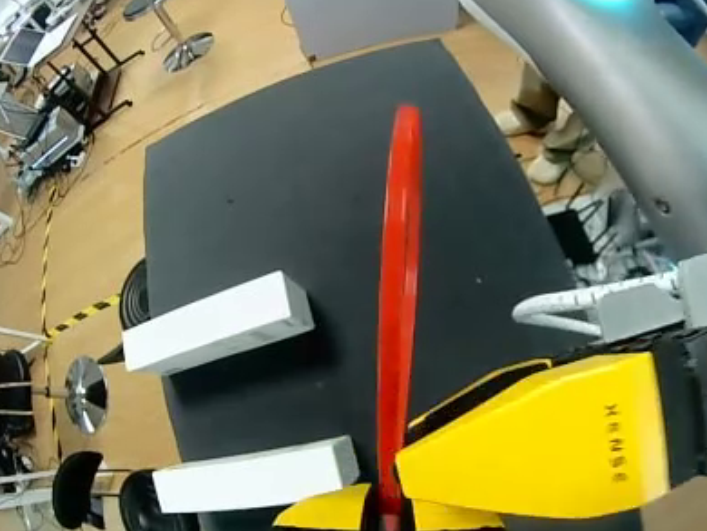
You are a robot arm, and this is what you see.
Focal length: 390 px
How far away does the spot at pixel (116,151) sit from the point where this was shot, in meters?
1.94
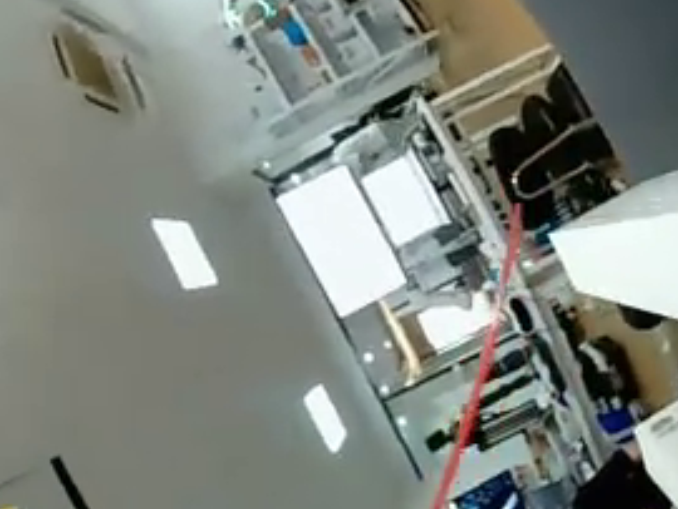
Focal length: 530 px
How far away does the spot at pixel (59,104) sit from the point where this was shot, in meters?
3.15
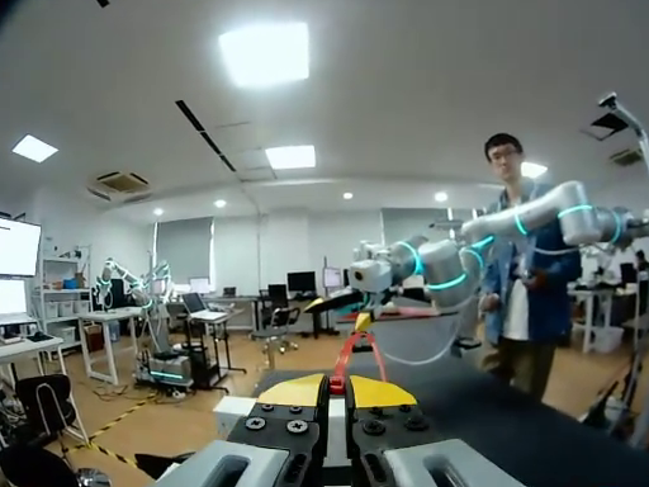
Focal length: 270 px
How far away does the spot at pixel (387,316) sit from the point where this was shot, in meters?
1.94
